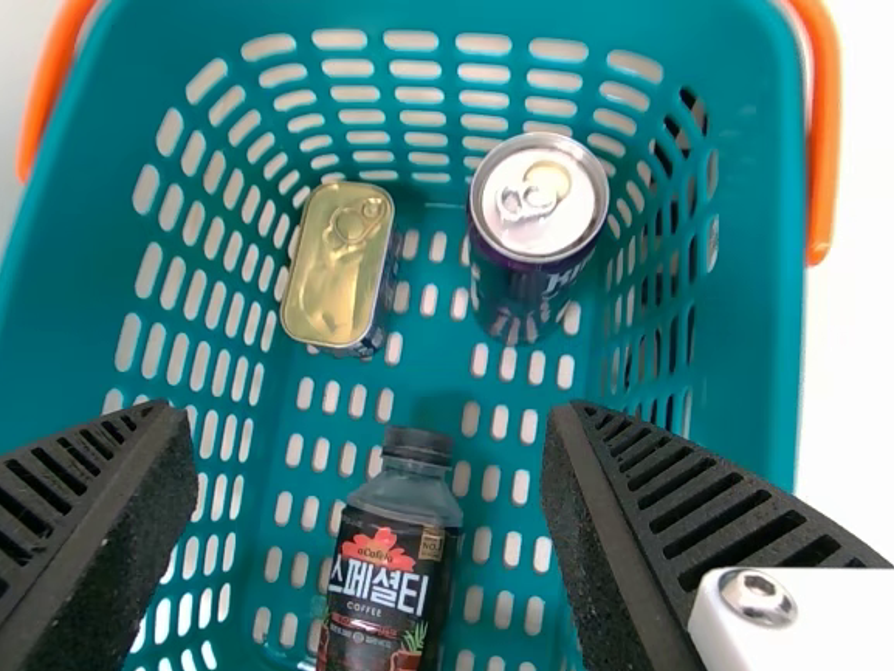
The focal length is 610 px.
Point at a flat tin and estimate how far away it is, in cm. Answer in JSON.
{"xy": [336, 267], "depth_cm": 36.0}
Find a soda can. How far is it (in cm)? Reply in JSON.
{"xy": [538, 209], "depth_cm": 24.2}
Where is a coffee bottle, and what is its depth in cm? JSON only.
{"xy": [385, 597], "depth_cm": 30.3}
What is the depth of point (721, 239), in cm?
21.6
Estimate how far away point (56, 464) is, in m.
0.095
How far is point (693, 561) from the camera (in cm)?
7.7
